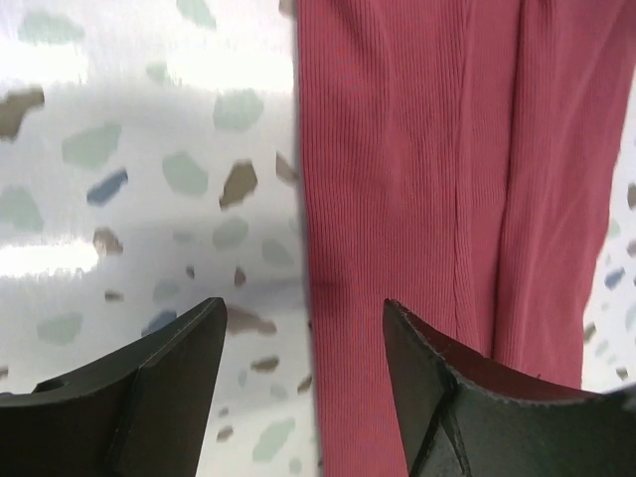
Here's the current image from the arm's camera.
(1) what sideways move puts the gripper in line with the red cloth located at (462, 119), in cm?
Solution: Right 7.3 cm.
(2) Suppose you drive the end effector forward by 10 cm. Would you still come up short of the red cloth?
Solution: No.
